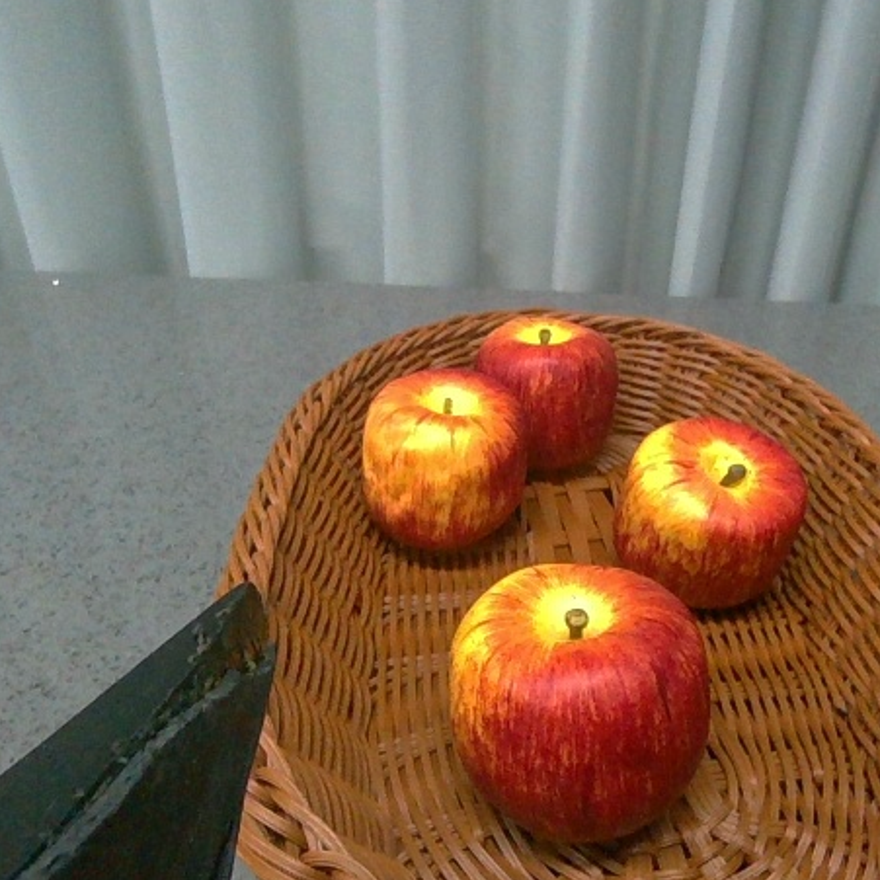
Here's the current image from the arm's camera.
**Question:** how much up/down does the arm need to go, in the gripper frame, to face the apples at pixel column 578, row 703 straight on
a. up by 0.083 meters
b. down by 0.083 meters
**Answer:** b

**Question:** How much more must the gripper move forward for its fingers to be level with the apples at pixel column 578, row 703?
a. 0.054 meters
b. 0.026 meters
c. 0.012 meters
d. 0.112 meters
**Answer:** a

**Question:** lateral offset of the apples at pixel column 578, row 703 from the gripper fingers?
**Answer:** right by 0.008 meters

